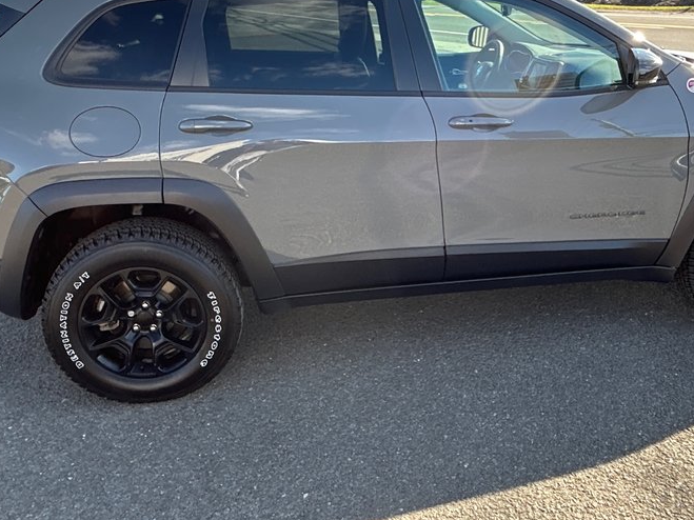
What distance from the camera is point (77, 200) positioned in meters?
2.62

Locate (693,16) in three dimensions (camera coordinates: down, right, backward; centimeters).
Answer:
(-877, 1249, -2224)

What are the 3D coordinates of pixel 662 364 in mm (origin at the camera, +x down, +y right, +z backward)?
(477, 1448, -2967)

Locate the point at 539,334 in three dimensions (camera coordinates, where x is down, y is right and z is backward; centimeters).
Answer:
(37, 97, -327)

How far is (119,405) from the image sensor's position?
296 cm

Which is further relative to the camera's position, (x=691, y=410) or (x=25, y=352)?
(x=25, y=352)

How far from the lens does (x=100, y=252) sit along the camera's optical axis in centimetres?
272

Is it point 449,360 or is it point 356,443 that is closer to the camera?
point 356,443

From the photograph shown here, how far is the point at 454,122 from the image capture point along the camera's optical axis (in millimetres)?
2700

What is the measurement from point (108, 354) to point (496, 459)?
1.70 m

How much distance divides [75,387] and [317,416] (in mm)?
1149

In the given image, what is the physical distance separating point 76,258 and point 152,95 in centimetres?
75

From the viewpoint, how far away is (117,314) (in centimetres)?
287

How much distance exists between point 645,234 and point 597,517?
4.42ft

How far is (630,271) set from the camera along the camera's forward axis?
3.07 metres

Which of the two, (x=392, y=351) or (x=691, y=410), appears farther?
(x=392, y=351)

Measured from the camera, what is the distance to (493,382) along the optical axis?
9.63 ft

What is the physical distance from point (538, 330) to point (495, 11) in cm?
160

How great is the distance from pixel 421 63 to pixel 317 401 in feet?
5.04

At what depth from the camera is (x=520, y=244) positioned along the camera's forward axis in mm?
2931

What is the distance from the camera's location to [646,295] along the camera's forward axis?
359 cm
